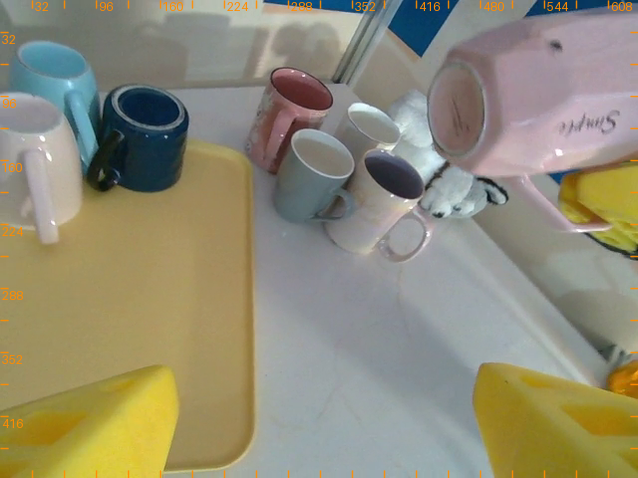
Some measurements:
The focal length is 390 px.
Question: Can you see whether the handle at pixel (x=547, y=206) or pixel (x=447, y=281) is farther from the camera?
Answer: pixel (x=447, y=281)

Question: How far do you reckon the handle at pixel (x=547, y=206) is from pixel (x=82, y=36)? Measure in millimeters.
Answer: 533

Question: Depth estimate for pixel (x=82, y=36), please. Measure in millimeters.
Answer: 467

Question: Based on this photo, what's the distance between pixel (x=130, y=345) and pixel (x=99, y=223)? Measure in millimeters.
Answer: 136

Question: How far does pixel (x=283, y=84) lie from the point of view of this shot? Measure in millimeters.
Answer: 509

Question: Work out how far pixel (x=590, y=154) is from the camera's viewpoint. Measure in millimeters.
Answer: 189

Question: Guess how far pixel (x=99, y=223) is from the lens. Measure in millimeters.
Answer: 396

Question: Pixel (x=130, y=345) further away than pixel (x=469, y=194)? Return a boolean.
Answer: False

